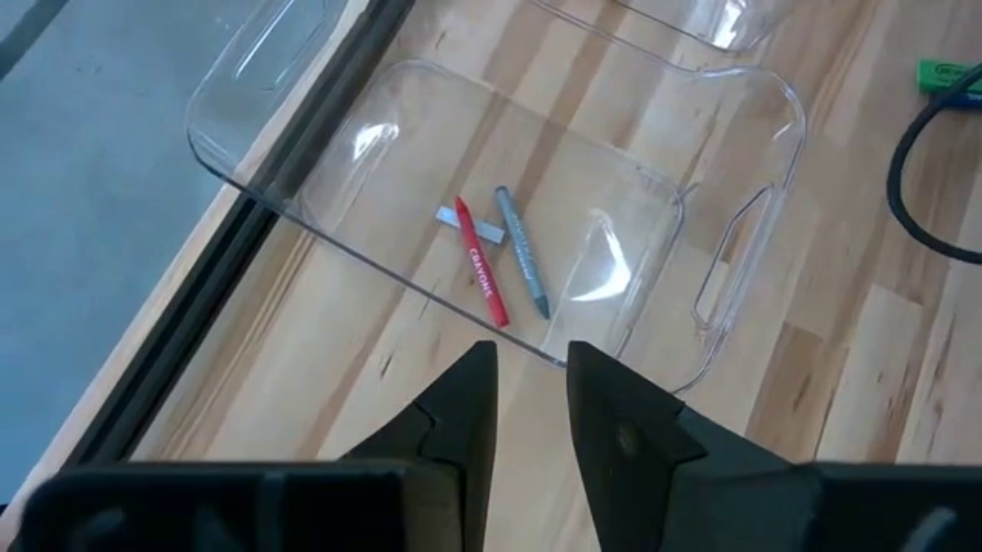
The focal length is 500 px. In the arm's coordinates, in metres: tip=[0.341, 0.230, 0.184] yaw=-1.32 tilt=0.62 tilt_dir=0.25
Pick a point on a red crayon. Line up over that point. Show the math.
Red crayon: at (479, 266)
Spot straight below the gripper: (511, 398)
Gap right in the picture: about -0.020 m
Gap up in the picture: about 0.080 m
Picture right, in the arm's axes = (cos(yaw), sin(yaw)) = (cos(-1.32), sin(-1.32)) = (0.248, -0.969)
Picture up, in the arm's axes = (-sin(yaw), cos(yaw)) = (0.969, 0.248)
Move = gap right * picture right + gap up * picture up = -0.020 * (0.248, -0.969) + 0.080 * (0.969, 0.248) = (0.073, 0.039) m
New position = tip + move = (0.341, 0.230) + (0.073, 0.039) = (0.414, 0.269) m
Length of the move = sqrt(0.073^2 + 0.039^2) = 0.083 m
Already lined up (within 0.02 m)? 0.083 >= 0.02, so no
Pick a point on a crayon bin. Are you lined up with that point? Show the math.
Crayon bin: at (507, 216)
Spot straight below the gripper: (511, 398)
Gap right in the picture: about -0.002 m
Gap up in the picture: about 0.113 m
Picture right, in the arm's axes = (cos(yaw), sin(yaw)) = (cos(-1.32), sin(-1.32)) = (0.248, -0.969)
Picture up, in the arm's axes = (-sin(yaw), cos(yaw)) = (0.969, 0.248)
Move = gap right * picture right + gap up * picture up = -0.002 * (0.248, -0.969) + 0.113 * (0.969, 0.248) = (0.109, 0.030) m
New position = tip + move = (0.341, 0.230) + (0.109, 0.030) = (0.450, 0.260) m
Length of the move = sqrt(0.109^2 + 0.030^2) = 0.113 m
Lined up (within 0.02 m)? 0.113 >= 0.02, so no
